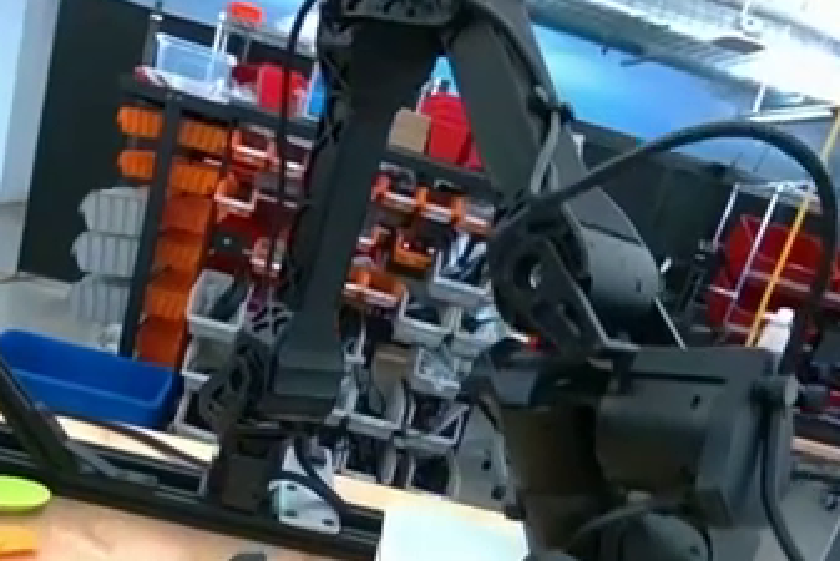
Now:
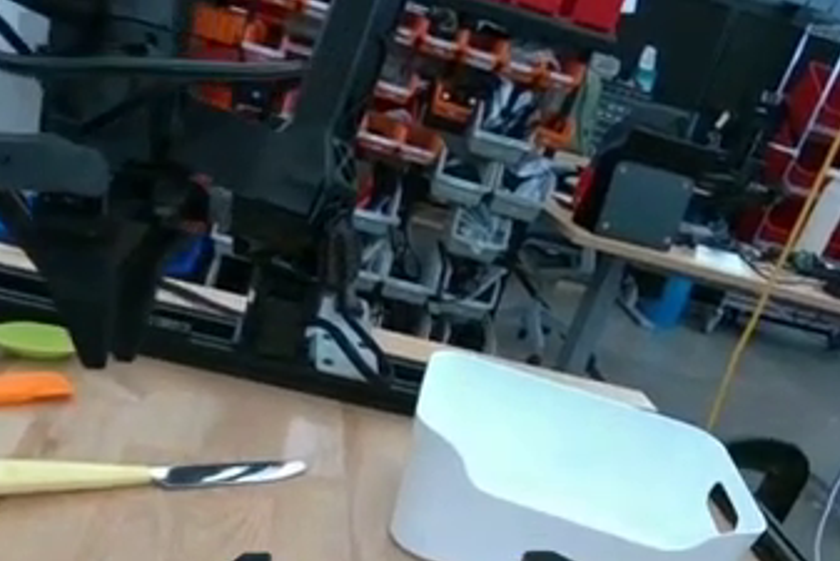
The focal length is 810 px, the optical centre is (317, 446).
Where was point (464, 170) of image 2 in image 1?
[425, 313]
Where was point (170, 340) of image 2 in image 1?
[138, 493]
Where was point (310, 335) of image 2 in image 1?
[274, 487]
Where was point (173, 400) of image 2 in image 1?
[137, 554]
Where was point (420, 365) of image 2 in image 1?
[379, 514]
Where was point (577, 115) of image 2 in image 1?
hidden
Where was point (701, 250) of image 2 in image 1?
hidden
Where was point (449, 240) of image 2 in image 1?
[412, 378]
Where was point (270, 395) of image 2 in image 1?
[234, 547]
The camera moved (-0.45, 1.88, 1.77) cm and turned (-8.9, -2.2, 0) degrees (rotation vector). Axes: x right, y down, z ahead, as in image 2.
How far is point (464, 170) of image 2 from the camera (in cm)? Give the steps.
In image 1: (425, 313)
Lens distortion: small
Corrected for the turn = (425, 313) rotated by (8.9, 2.2, 0) degrees = (462, 178)
Disparity in y = 178 − 170 = 8 px, too small to triangulate
Depth ≈ 211.2 cm
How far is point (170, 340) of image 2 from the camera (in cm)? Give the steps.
In image 1: (138, 493)
Lens distortion: small
Corrected for the turn = (138, 493) rotated by (8.9, 2.2, 0) degrees = (170, 367)
Disparity in y = 367 − 340 = 27 px
Pixels from centre = 367 − 446 = -79 px
Depth = (focal length × move down − pixels from centre × move ahead) / disparity = (810 × 1.88 − (-79) × 1.77) / 27 = (1522.8 − (-139.83)) / 27 = 1662.63 / 27 = 61.6 cm
